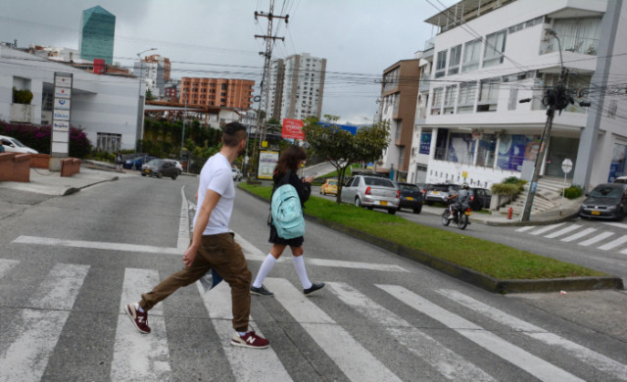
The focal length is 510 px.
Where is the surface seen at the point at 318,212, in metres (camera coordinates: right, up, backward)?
(0.19, -0.74, -17.92)

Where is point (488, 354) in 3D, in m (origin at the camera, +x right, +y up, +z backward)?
(1.65, -1.54, -4.84)

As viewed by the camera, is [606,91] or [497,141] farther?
[497,141]

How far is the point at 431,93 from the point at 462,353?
42.2 meters

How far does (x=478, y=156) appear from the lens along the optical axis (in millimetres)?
39375

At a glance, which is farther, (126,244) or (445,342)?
(126,244)

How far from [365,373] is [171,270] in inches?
147

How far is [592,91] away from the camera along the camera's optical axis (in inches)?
1142

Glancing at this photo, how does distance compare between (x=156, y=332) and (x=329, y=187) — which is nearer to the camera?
(x=156, y=332)

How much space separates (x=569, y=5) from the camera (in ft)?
93.5

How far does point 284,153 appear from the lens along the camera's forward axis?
612cm

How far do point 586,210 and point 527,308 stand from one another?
1979 centimetres

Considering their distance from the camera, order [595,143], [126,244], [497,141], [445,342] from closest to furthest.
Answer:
[445,342]
[126,244]
[595,143]
[497,141]

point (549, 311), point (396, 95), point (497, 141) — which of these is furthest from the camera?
point (396, 95)

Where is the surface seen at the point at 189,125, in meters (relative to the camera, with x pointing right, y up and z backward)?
(-18.40, 9.67, -76.19)

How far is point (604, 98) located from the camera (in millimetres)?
29234

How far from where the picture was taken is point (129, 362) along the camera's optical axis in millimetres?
3830

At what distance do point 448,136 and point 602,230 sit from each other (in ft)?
76.8

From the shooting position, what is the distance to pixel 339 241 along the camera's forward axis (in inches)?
485

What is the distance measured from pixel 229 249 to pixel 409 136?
58.0 m

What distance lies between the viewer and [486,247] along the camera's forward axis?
11453 millimetres

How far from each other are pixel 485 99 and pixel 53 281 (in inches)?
1370

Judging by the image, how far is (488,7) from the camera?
4406 centimetres
